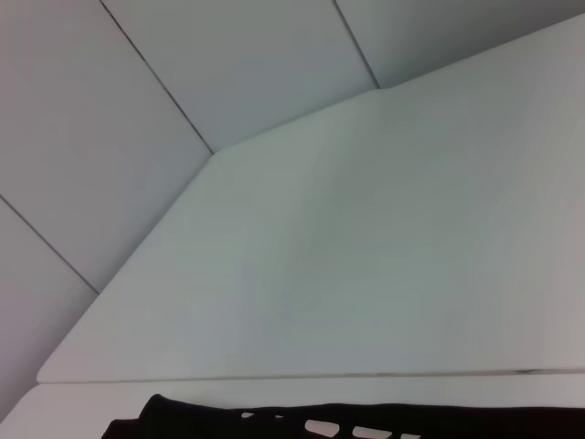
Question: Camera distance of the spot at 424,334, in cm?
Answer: about 44.9 cm

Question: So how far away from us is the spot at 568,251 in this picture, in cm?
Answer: about 43.3 cm

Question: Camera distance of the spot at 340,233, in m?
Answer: about 0.640 m

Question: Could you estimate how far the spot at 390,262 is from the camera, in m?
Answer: about 0.545 m

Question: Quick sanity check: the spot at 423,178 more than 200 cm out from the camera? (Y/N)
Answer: N

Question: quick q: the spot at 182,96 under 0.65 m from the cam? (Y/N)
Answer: N

